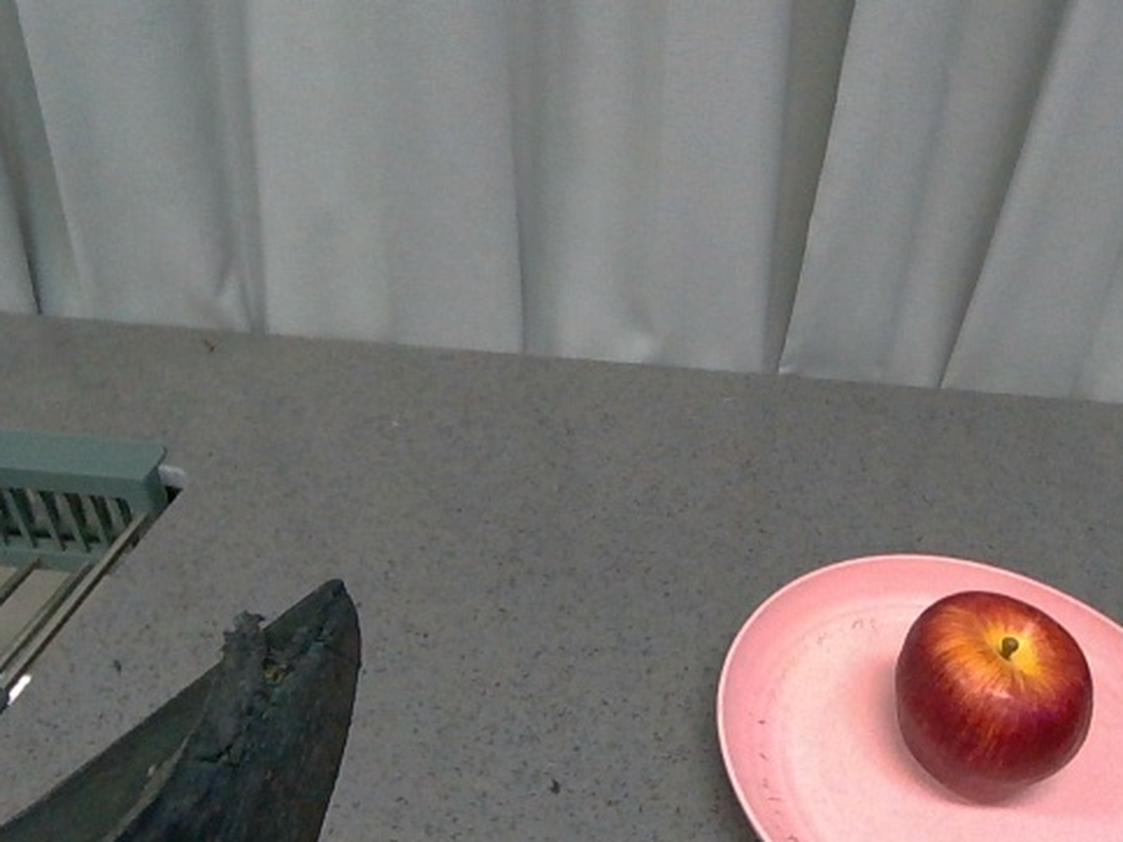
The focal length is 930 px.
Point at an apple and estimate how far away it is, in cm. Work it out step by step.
Location: (993, 694)
Edge pixels: (993, 594), (993, 798)
Size in pixels = 798 − 594 = 204 px
Actual size ≈ 8.5 cm
Distance = focal length × actual size ÷ size in pixels = 930 × 8.5 ÷ 204 = 38.8 cm
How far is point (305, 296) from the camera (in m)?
0.741
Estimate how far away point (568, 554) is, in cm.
54.2
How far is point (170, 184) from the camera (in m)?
0.695
